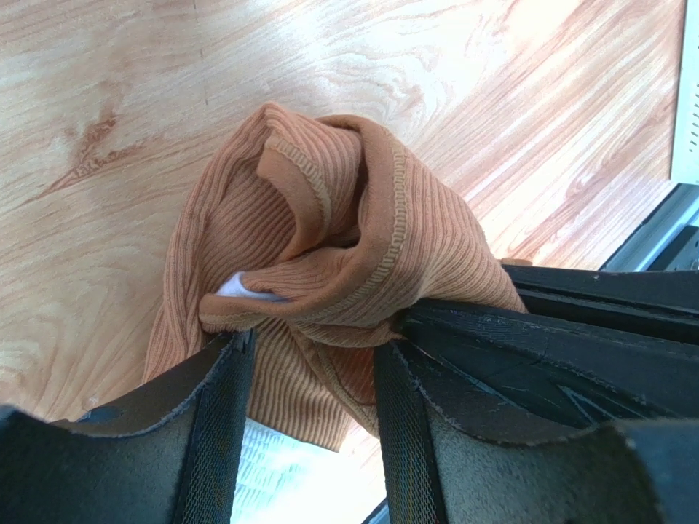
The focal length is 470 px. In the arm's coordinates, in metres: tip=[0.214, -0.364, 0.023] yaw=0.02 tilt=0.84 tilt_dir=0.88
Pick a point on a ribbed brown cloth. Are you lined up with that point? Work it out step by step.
Ribbed brown cloth: at (322, 212)
Where the gripper would land if lowered vertically: (311, 326)
Offset right in the picture: about -0.015 m (measured parallel to the ground, though from here the point appears right of the landing spot)
Offset up in the picture: about 0.041 m
Picture right, in the arm's axes = (cos(yaw), sin(yaw)) = (cos(0.02), sin(0.02)) = (1.000, 0.020)
Picture up, in the arm's axes = (-sin(yaw), cos(yaw)) = (-0.020, 1.000)
Move = offset right * picture right + offset up * picture up = -0.015 * (1.000, 0.020) + 0.041 * (-0.020, 1.000) = (-0.016, 0.041) m
Target = tip + move = (0.214, -0.364) + (-0.016, 0.041) = (0.198, -0.323) m
Distance to move = sqrt((-0.016)^2 + 0.041^2) = 0.044 m
Lined up (within 0.02 m)? 0.044 >= 0.02, so no
